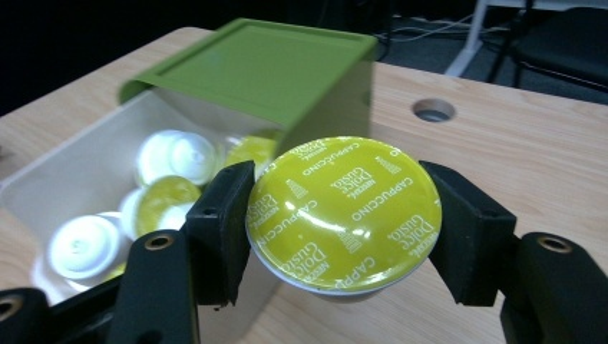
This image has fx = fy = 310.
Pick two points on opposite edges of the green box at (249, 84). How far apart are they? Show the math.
Actual span ≈ 17.2 cm
Edge pixels: (147, 71), (370, 101)
Span in the image = √((370 − 147)² + (101 − 71)²) = 225 px
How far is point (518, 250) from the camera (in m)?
0.067
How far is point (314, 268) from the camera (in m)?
0.074
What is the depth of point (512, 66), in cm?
143.5
